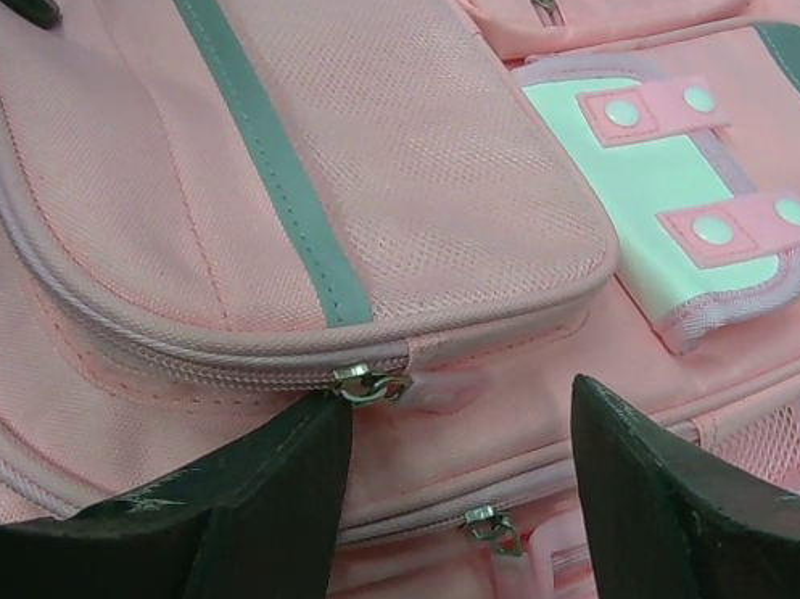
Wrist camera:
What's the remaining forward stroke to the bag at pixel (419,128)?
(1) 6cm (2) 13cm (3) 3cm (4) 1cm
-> 1
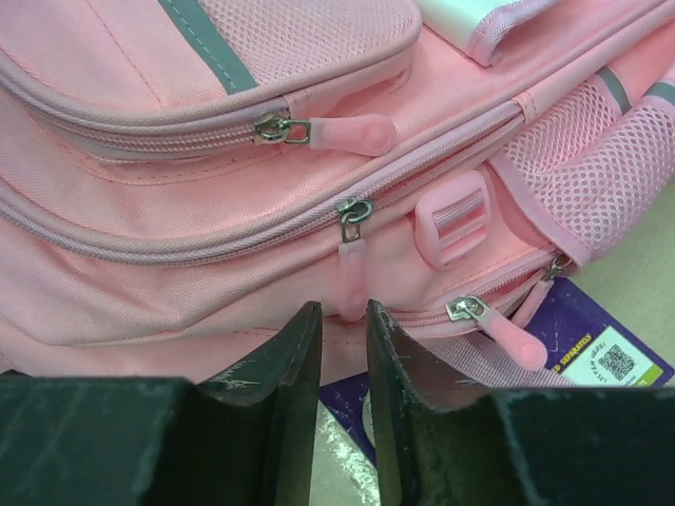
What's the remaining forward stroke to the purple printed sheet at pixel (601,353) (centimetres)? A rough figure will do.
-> 1cm.
